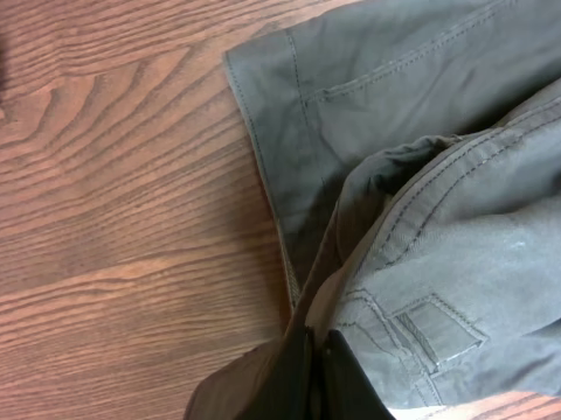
Camera-to-point (560, 93) range in mm? -> 215 mm
At what distance from the camera does point (256, 169) appear in mm? -> 250 mm
Looking at this photo, is point (126, 258) or point (319, 76) farther from where the picture was taken? -> Point (126, 258)
Point (307, 215) is how far from the camera in mm? -> 250 mm
